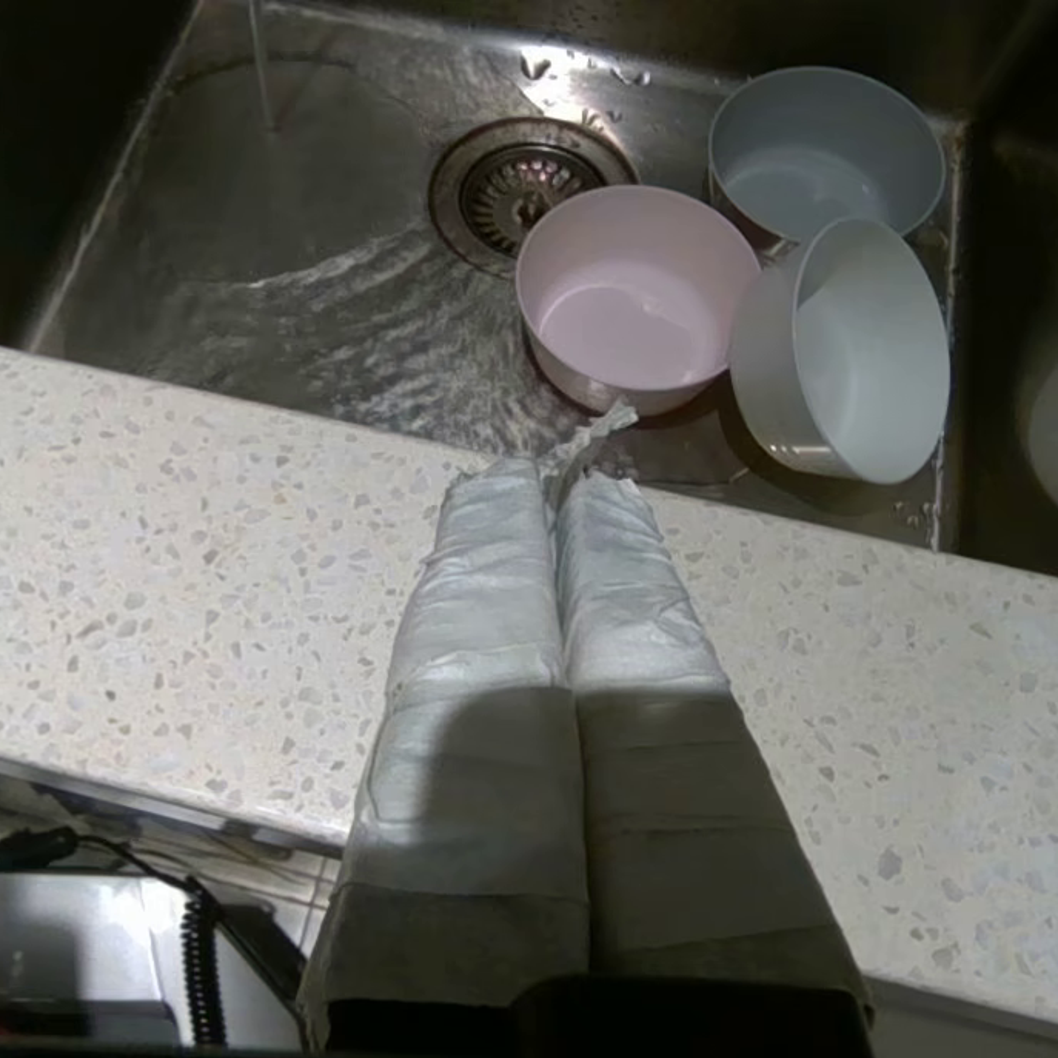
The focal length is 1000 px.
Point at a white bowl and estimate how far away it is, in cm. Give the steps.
Location: (638, 264)
Edges: (588, 407), (664, 190)
Apparent size = sqrt((664 - 588)^2 + (407 - 190)^2) = 230 px
True size: about 11.3 cm
Distance = focal length * true size / apparent size = 1000 * 11.3 / 230 = 49.1 cm
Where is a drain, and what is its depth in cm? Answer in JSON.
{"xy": [522, 164], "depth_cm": 55.6}
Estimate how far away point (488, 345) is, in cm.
51.7
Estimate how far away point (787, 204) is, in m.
0.531
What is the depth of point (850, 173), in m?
0.529
